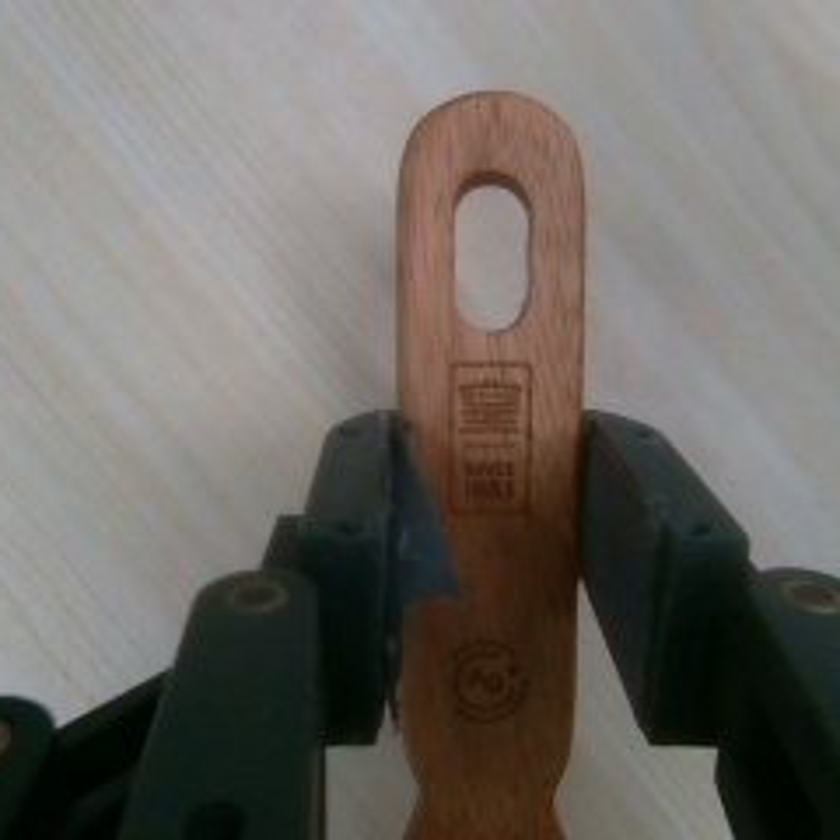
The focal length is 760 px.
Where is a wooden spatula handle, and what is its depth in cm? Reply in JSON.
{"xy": [491, 383], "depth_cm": 9.3}
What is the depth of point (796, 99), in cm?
14.9
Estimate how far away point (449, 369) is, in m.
0.093
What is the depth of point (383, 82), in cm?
14.3
